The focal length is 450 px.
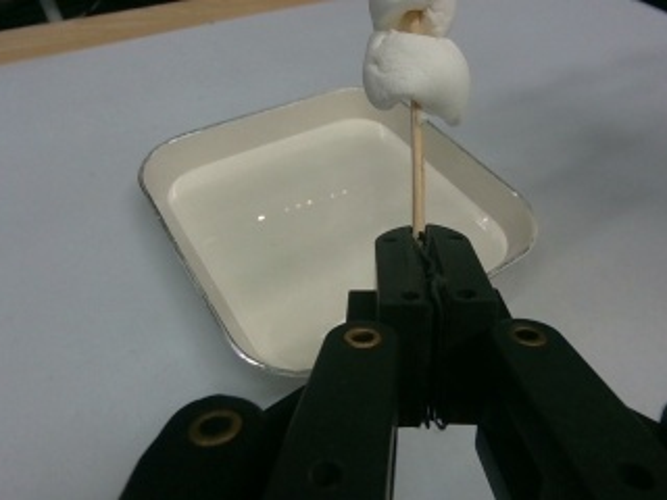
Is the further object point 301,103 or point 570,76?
point 570,76

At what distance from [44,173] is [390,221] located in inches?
7.13

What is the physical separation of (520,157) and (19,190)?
0.890 ft

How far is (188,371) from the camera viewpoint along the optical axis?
6.99 inches

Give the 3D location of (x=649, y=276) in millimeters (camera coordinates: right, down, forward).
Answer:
(155, 13, 208)

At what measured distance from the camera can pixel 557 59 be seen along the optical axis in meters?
0.344

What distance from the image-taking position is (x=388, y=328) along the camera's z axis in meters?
0.073

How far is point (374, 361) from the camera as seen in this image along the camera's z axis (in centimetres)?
6.6

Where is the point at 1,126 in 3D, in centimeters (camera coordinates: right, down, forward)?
(-18.8, -7.0, 27.4)

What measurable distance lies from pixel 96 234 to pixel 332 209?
0.111m

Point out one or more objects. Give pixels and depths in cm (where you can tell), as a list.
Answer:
- white tray [244, 209]: 23.1 cm
- marshmallow skewer [415, 157]

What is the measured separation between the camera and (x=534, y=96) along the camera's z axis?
308 millimetres

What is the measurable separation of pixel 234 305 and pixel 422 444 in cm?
9.3

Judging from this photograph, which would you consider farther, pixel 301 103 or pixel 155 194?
pixel 301 103

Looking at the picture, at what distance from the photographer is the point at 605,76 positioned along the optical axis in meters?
0.330

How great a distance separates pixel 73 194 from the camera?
239 mm

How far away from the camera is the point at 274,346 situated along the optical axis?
18.2 centimetres

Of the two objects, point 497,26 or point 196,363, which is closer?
point 196,363
